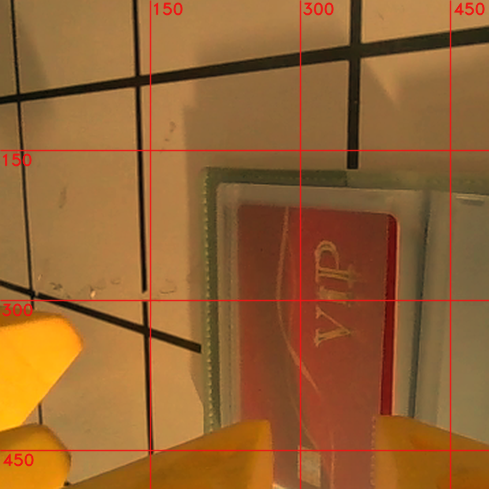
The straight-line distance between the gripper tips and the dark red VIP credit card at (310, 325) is 2.3 inches.
